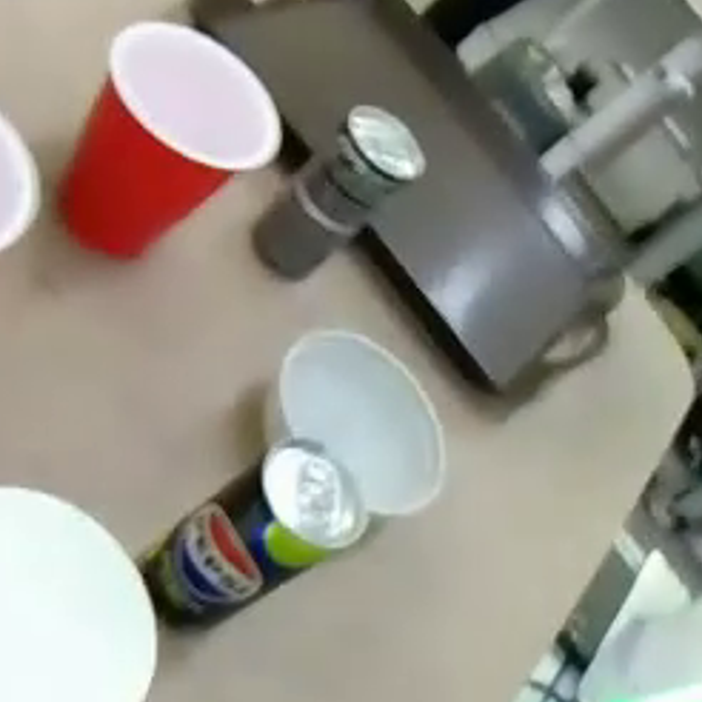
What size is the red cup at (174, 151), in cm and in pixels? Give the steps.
True span ≈ 12.4 cm
Opposite edges: (137, 255), (213, 43)
Apparent span = √((213 - 137)² + (255 - 43)²) = 225 px
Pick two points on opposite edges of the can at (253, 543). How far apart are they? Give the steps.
True span ≈ 4.8 cm
Opposite edges: (221, 488), (278, 586)
Apparent span = √((278 - 221)² + (586 - 488)²) = 113 px
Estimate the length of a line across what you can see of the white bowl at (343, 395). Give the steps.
True span ≈ 11.3 cm
Opposite edges: (284, 362), (444, 481)
Apparent span = √((444 - 284)² + (481 - 362)²) = 199 px
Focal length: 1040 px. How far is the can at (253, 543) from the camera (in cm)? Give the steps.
Depth = focal length × true span / apparent span = 1040 × 4.8 / 113 = 44.2 cm
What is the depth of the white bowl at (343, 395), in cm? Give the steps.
Depth = focal length × true span / apparent span = 1040 × 11.3 / 199 = 59.1 cm
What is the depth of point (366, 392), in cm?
60.9
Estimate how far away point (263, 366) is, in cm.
60.4
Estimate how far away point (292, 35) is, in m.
0.787
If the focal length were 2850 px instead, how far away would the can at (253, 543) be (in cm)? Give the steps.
Depth = focal length × true span / apparent span = 2850 × 4.8 / 113 = 121.1 cm
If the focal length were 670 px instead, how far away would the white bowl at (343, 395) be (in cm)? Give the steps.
Depth = focal length × true span / apparent span = 670 × 11.3 / 199 = 38.0 cm
